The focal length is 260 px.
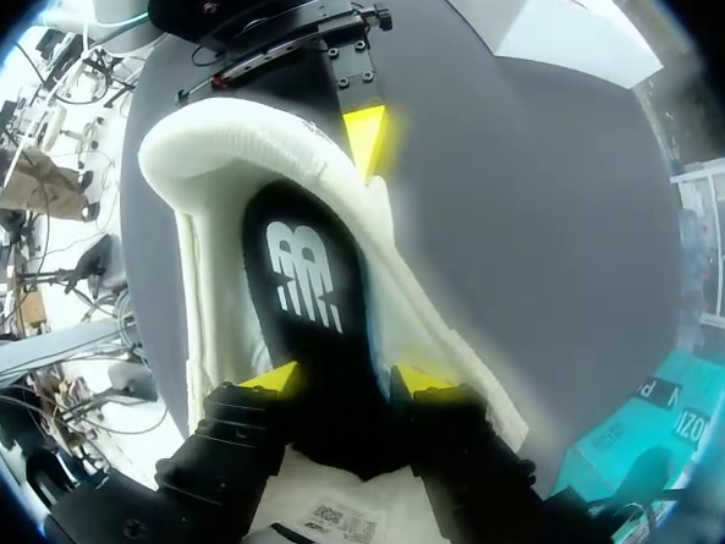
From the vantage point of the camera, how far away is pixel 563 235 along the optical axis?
0.151m

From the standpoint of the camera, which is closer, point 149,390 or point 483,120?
point 483,120

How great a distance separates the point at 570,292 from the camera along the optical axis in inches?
6.04

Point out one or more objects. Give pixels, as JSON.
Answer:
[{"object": "shoe", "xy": [213, 159]}, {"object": "black insole", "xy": [303, 294]}]

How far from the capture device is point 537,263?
0.503 ft

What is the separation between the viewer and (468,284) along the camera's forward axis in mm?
156

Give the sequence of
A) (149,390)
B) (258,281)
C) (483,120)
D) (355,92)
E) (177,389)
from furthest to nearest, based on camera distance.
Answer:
1. (149,390)
2. (177,389)
3. (483,120)
4. (258,281)
5. (355,92)

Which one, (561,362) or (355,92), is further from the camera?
(561,362)

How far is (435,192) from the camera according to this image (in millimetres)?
153

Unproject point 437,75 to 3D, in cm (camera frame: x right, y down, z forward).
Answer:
(5.8, -14.8, 14.7)

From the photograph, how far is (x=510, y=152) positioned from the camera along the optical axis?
149 mm

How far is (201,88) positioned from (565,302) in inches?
11.82

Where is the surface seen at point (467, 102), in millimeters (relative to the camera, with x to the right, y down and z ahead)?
(79, -124, 148)

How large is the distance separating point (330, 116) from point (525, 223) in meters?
0.150

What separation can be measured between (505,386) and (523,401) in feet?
0.096

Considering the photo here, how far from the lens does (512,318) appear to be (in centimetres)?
15.6

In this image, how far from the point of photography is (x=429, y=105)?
15.0cm

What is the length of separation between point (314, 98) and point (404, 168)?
0.078 metres
